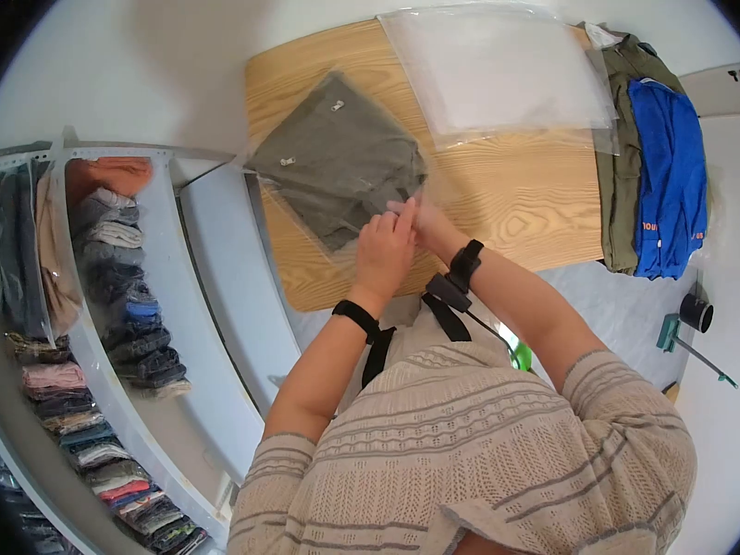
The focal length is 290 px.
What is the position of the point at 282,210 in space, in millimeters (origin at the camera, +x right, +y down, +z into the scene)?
(-162, -124, 501)

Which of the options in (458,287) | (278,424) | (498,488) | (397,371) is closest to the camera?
(498,488)

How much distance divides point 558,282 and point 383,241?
3.911ft

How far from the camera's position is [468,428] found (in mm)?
191

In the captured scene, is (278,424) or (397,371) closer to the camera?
(278,424)

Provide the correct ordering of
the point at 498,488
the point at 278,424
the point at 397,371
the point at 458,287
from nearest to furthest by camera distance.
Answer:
the point at 498,488 < the point at 278,424 < the point at 397,371 < the point at 458,287

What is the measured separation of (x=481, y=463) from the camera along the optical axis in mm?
159

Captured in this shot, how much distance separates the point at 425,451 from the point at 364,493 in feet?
0.189

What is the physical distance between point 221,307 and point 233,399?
1.860 feet

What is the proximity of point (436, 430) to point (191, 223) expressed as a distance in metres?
1.373

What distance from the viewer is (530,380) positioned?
0.218 meters

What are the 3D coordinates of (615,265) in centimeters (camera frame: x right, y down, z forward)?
(56.3, -3.6, 47.3)

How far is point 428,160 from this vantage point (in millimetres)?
454

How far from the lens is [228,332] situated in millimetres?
1285

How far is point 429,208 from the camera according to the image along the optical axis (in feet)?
1.359

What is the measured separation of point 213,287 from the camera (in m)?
1.210

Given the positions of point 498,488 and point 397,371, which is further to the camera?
point 397,371

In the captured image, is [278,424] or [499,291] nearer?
[278,424]

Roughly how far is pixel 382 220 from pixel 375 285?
8.9 cm

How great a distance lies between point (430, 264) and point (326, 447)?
38.1 centimetres

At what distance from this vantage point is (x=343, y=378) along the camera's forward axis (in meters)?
0.351

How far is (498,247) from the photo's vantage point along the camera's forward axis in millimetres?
505

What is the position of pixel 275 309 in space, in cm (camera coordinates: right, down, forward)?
(-41.2, 13.7, 119.1)
